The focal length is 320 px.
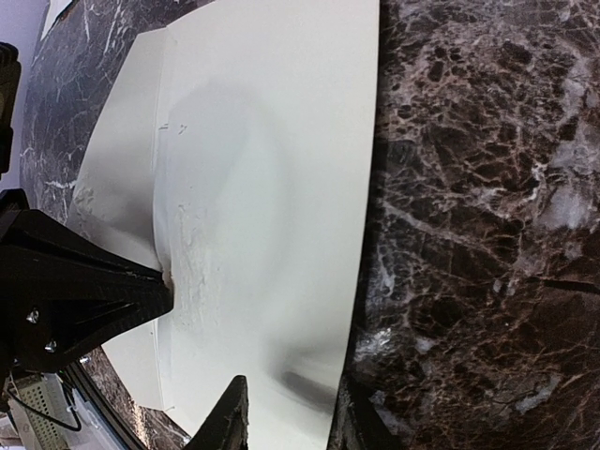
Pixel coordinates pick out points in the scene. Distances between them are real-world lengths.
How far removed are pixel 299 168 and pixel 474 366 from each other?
0.08 m

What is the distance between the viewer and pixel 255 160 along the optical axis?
10.5 centimetres

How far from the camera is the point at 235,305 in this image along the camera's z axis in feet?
0.38

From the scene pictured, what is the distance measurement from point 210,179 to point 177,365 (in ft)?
0.32

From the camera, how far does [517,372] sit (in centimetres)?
6.4

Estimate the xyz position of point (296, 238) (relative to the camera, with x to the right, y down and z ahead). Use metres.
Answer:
(0.002, 0.004, 0.099)

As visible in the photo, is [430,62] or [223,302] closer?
[430,62]

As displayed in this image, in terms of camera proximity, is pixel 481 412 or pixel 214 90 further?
pixel 214 90

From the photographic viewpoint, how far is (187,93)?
0.408 feet

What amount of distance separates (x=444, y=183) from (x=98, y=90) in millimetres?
223

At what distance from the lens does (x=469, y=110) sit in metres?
0.07

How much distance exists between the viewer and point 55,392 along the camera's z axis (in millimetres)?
449

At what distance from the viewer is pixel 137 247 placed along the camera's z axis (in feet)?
0.49

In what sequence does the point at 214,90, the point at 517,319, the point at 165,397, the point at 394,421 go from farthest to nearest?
the point at 165,397, the point at 214,90, the point at 394,421, the point at 517,319

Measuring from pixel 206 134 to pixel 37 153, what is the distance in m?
0.36

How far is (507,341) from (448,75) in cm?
7.0

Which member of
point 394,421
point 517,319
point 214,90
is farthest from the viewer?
point 214,90

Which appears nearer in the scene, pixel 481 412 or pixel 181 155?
pixel 481 412

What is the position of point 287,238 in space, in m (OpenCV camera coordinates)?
(-0.001, 0.004, 0.101)

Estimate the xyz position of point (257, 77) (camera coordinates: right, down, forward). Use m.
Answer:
(-0.012, -0.051, 0.102)

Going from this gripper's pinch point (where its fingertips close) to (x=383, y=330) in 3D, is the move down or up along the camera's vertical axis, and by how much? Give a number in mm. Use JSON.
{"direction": "up", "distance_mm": 22}

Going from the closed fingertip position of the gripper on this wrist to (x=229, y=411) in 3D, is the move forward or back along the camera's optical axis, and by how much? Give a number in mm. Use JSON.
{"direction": "back", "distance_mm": 22}

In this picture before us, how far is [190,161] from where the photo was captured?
0.12 m

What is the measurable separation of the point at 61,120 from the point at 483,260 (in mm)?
338

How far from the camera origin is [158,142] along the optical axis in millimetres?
138

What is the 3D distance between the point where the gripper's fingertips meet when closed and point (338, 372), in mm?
16

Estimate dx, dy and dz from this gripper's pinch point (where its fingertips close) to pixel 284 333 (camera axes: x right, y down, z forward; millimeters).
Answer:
(-3, -16, 11)
